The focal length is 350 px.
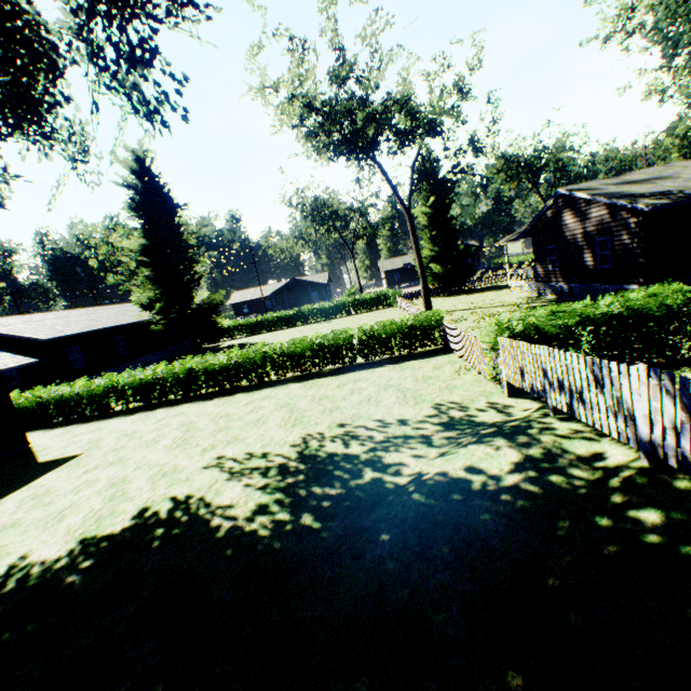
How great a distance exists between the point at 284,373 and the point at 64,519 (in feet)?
33.3

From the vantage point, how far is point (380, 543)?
16.5 ft

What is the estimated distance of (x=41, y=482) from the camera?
10945mm

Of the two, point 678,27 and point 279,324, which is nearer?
point 678,27

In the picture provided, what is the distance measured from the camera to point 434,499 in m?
5.73

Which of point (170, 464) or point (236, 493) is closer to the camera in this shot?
point (236, 493)

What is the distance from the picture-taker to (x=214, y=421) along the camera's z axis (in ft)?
43.4

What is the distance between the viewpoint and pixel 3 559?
7246 millimetres

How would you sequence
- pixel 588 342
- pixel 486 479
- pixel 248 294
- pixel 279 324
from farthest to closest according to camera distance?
pixel 248 294
pixel 279 324
pixel 588 342
pixel 486 479

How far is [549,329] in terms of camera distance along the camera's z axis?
936cm

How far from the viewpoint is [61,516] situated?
8523 mm

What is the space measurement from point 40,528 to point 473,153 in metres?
32.9

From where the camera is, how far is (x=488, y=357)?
10391mm

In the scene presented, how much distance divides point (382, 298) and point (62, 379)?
3090 centimetres

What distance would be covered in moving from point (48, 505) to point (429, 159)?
31.4 meters

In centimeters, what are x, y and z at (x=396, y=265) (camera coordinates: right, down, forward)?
(1091, -1711, 7350)

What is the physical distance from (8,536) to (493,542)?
35.2ft

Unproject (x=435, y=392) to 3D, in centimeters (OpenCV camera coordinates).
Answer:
(297, 155, 1139)

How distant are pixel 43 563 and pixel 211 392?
36.6ft

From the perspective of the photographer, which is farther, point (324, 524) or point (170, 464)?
point (170, 464)

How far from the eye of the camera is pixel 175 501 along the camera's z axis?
809cm

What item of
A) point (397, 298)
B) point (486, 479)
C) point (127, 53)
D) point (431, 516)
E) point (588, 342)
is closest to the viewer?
point (431, 516)

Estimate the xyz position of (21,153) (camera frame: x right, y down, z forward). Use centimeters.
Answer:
(-1205, -712, 1283)
